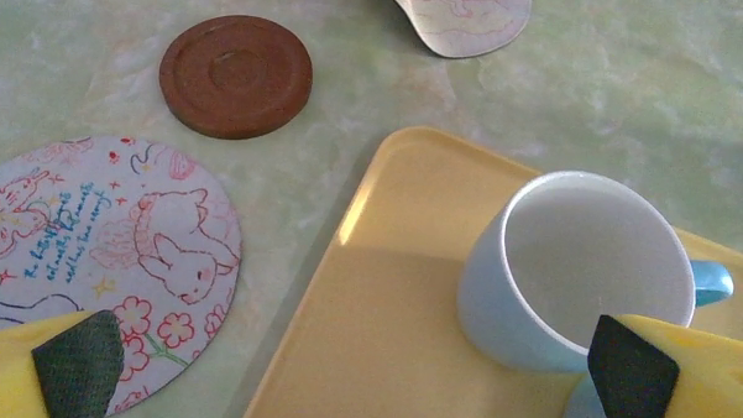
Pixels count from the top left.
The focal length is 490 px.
Question: After spinning the image a half circle, would the blue handle lie left or right of centre?
Answer: left

Question: Which edge of the photo, left or right, is the brown coaster seen at [236, 76] farther from?
Answer: right

